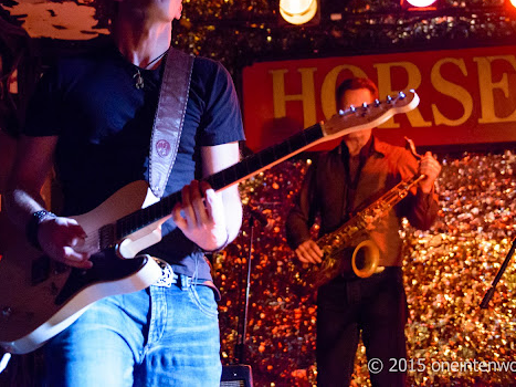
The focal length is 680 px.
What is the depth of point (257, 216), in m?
4.38
